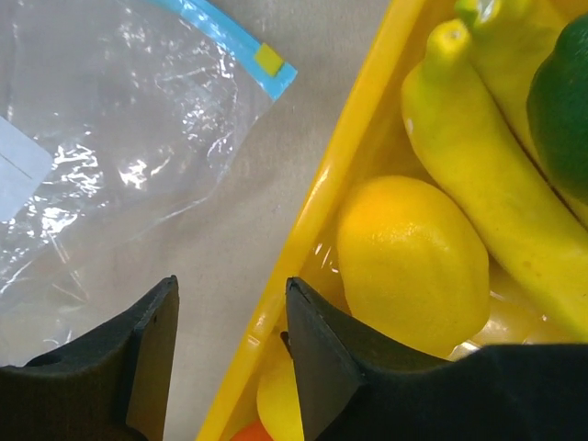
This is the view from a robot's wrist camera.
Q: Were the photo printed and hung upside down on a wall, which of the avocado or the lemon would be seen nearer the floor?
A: The avocado.
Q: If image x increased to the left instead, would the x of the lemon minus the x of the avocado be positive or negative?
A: Positive.
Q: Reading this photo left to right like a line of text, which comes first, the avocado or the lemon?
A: The lemon.
